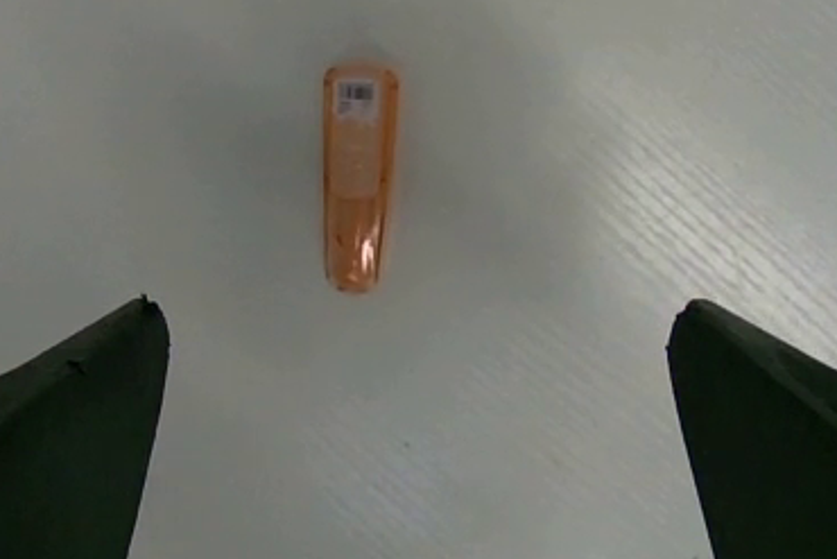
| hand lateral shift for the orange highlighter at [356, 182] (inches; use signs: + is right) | -1.0 |
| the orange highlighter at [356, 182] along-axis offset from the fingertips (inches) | 5.3 |
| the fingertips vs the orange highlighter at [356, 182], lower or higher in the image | lower |
